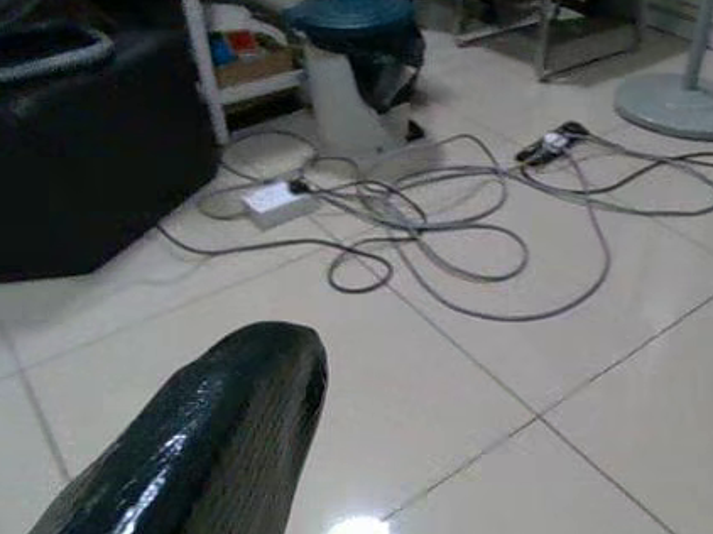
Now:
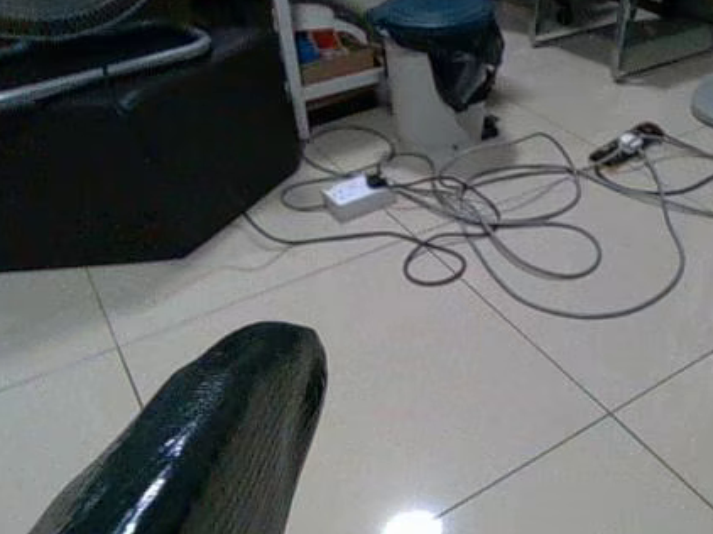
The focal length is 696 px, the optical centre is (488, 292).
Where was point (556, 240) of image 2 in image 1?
[483, 242]
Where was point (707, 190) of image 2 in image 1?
[630, 187]
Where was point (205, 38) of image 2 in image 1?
[107, 40]
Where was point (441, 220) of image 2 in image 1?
[367, 225]
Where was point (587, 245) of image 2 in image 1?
[514, 247]
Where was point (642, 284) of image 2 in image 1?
[569, 284]
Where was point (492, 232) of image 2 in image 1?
[418, 236]
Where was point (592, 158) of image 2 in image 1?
[517, 158]
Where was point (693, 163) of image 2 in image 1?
[617, 161]
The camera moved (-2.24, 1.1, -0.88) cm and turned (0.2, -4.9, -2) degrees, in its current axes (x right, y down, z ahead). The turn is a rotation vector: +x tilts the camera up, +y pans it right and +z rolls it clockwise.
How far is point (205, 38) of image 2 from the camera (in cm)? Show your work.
Match in image 1: (107, 40)
Lens distortion: small
Without the rotation = (107, 40) rotated by (-0.2, 4.9, 2) degrees = (190, 41)
Parallax in x = 190 - 205 = -15 px
Pixels from centre = 190 - 488 = -298 px
Depth = (focal length × move right - pixels from centre × move ahead) / parallax = (696 × (-2.24) - (-298) × (-0.88)) / (-15) = (-1559.04 - 262.24) / (-15) = -1821.28 / (-15) = 121.4 cm
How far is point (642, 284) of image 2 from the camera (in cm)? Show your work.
Match in image 1: (569, 284)
Lens distortion: small
Without the rotation = (569, 284) rotated by (-0.2, 4.9, 2) degrees = (630, 290)
Parallax in x = 630 - 642 = -12 px
Pixels from centre = 630 - 488 = 142 px
Depth = (focal length × move right - pixels from centre × move ahead) / parallax = (696 × (-2.24) - 142 × (-0.88)) / (-12) = (-1559.04 - (-124.96)) / (-12) = -1434.08 / (-12) = 119.5 cm
